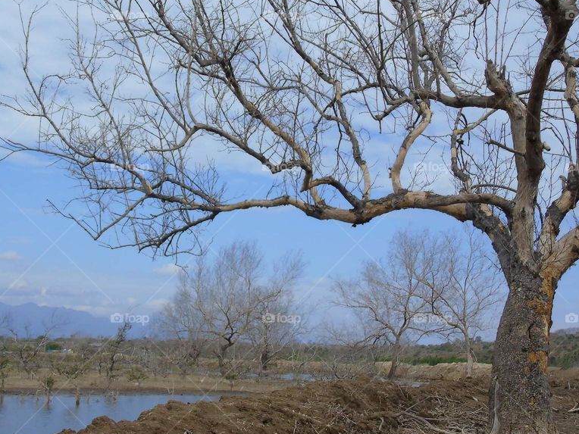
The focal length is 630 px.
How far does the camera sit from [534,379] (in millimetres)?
6716

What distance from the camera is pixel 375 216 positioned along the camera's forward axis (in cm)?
736

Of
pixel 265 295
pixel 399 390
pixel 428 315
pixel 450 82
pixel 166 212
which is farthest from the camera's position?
pixel 265 295

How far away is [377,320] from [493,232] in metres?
11.7

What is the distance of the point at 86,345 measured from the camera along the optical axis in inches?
1035

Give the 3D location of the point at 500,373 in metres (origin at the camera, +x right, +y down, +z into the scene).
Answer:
(2.29, 1.71, 6.94)

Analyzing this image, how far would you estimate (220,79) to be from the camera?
6534mm

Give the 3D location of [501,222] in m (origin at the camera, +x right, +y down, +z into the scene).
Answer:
(2.58, 0.06, 7.76)

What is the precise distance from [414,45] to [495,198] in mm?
2091

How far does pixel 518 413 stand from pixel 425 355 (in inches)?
785

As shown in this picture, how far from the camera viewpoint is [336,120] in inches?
321

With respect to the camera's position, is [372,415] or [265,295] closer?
[372,415]

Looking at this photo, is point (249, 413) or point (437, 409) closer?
point (249, 413)

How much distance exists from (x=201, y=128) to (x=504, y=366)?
413 centimetres

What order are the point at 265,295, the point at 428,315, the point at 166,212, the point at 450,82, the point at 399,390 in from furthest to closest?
the point at 265,295, the point at 428,315, the point at 399,390, the point at 450,82, the point at 166,212

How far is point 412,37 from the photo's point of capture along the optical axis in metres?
7.63

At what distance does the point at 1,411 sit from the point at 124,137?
11.5m

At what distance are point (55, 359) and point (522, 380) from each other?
23120 mm

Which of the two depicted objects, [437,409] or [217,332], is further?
[217,332]

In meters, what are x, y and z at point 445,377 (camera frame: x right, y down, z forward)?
(5.59, 5.78, 22.87)

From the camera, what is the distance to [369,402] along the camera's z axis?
8.49 m

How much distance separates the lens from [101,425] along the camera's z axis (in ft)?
19.8

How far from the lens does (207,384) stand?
25.1 metres
